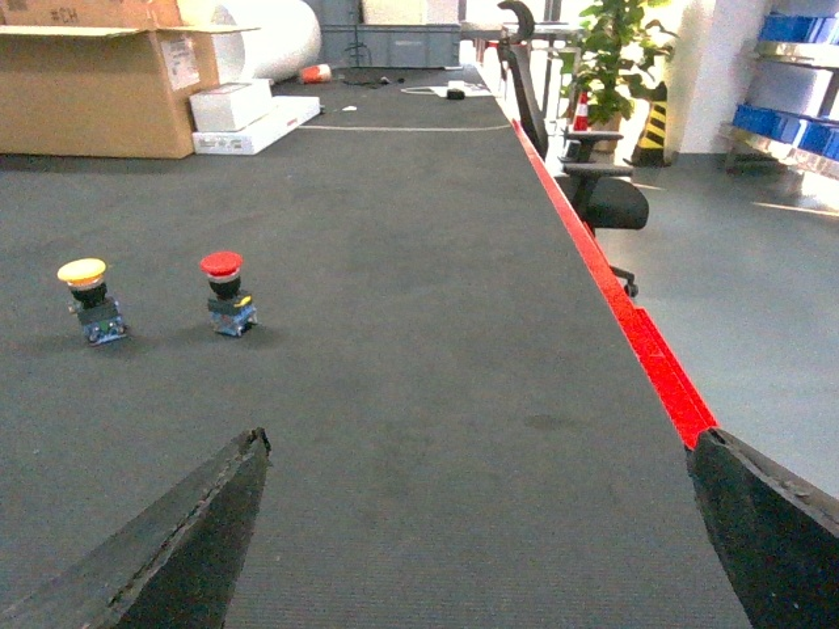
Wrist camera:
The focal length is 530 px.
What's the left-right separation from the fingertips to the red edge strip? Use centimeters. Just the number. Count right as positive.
20.3
